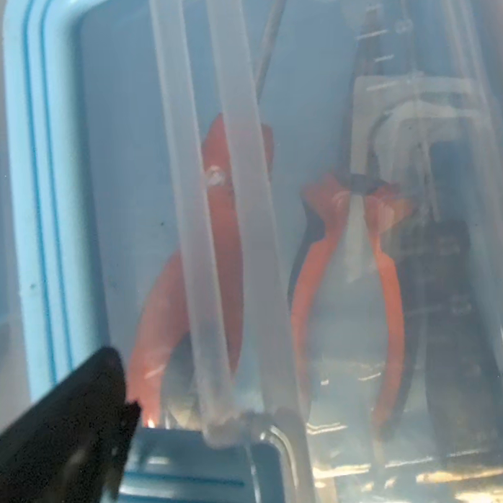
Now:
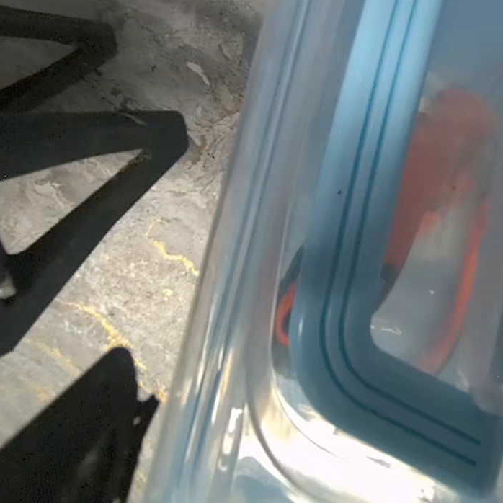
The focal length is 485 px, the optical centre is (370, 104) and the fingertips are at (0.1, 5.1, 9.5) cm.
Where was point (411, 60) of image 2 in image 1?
[58, 125]
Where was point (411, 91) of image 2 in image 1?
[67, 154]
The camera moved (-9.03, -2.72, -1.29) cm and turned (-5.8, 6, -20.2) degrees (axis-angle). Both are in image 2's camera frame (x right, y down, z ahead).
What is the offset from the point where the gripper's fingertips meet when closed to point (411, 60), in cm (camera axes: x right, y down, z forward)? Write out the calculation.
Same point in image 1: (58, 125)
Lens distortion: small
Corrected for the turn = (58, 125) rotated by (5.8, -6, 20.2) degrees = (-1, -52)
Parallax in x = -1 - 411 = -412 px
Pixels from centre = -1 - 370 = -371 px
Depth = (focal length * move right - pixels from centre * move ahead) / parallax = (485 * (-9.03) - (-371) * (-1.29)) / (-412) = (-4379.55 - 478.59) / (-412) = -4858.14 / (-412) = 11.8 cm
Right of the camera = (x - centre x) * depth / focal length = (411 - 370) * 11.8 / 485 = 1.0 cm
Down from the camera = (y - centre y) * depth / focal length = (60 - 104) * 11.8 / 485 = -1.1 cm
Offset = (right, down, depth) - fingertips = (1.0, -1.1, 11.8) - (0.1, 5.1, 9.5) = (0.9, -6.2, 2.3) cm
Between the fingers? no
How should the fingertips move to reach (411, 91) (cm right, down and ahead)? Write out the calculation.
Same point in image 1: (67, 154)
Lens distortion: small
Corrected for the turn = (67, 154) rotated by (5.8, -6, 20.2) degrees = (0, -18)
Parallax in x = 0 - 411 = -411 px
Pixels from centre = 0 - 370 = -370 px
Depth = (focal length * move right - pixels from centre * move ahead) / parallax = (485 * (-9.03) - (-370) * (-1.29)) / (-411) = (-4379.55 - 477.3) / (-411) = -4856.85 / (-411) = 11.8 cm
Right of the camera = (x - centre x) * depth / focal length = (411 - 370) * 11.8 / 485 = 1.0 cm
Down from the camera = (y - centre y) * depth / focal length = (91 - 104) * 11.8 / 485 = -0.3 cm
Offset = (right, down, depth) - fingertips = (1.0, -0.3, 11.8) - (0.1, 5.1, 9.5) = (0.9, -5.4, 2.3) cm
Between the fingers? no
